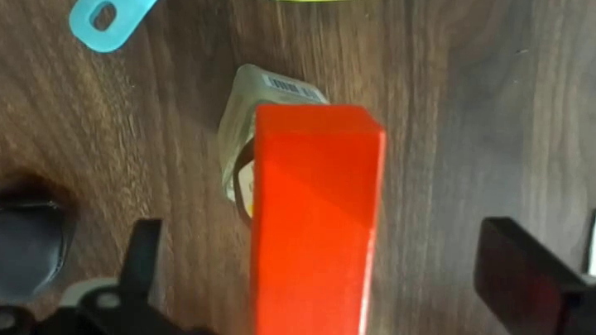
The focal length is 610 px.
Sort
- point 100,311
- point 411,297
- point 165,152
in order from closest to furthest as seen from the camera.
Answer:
point 100,311 < point 165,152 < point 411,297

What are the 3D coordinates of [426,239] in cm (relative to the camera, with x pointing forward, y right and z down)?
(35.5, 7.1, 4.0)

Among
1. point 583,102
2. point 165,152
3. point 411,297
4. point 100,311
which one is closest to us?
point 100,311

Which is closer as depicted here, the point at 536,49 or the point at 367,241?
the point at 367,241

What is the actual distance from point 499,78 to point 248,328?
19.6 centimetres

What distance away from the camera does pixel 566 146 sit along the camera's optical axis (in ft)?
1.138

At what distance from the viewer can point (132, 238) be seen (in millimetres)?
142

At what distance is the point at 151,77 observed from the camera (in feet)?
0.970

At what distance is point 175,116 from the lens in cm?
30.5

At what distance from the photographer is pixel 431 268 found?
363mm

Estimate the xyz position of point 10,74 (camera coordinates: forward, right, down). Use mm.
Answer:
(284, -142, -46)

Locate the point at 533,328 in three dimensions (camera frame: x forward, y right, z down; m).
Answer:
(0.143, 0.051, 0.036)

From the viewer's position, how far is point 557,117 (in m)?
0.340

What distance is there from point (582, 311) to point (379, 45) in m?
0.207

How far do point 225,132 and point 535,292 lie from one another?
16.4 cm

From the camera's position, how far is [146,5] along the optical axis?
0.200 meters

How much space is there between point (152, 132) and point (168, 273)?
0.085 m

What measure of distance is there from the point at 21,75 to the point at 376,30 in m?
0.176

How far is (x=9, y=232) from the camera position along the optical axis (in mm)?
264

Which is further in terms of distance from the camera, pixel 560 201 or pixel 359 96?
pixel 560 201

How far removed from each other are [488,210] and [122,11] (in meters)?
0.238

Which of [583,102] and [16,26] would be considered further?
[583,102]

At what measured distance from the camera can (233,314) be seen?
0.356 m
